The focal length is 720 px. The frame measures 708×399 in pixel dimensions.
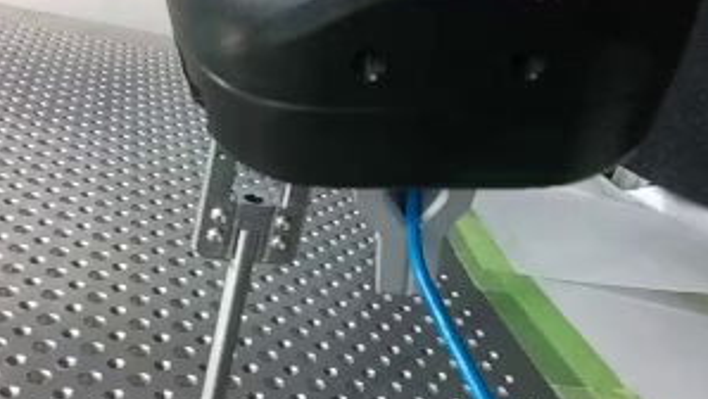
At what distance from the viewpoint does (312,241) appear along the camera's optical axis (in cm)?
46.6

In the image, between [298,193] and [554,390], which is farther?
[554,390]

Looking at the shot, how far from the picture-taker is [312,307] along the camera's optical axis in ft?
1.29

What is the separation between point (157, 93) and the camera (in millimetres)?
643

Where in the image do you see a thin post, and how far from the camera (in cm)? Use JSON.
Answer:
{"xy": [215, 388], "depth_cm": 24.3}

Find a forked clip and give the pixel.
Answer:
(390, 260)

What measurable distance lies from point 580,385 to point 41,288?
0.939 feet

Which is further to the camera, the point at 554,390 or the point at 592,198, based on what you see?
the point at 592,198

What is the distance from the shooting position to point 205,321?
0.36 m

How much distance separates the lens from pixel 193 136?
57.3 cm

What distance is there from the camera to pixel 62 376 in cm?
30.1

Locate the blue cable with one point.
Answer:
[476, 385]

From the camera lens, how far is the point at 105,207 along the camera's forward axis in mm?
439

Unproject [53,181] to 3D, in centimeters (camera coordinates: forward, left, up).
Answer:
(44.9, 18.6, 1.1)

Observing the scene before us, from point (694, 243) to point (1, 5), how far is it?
0.73 meters

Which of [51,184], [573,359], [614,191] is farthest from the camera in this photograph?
[614,191]

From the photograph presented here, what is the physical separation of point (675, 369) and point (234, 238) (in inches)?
13.30

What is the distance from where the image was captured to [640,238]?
2.149 ft

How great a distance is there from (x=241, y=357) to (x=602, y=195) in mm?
539

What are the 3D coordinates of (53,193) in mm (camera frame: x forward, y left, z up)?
(440, 182, 3)
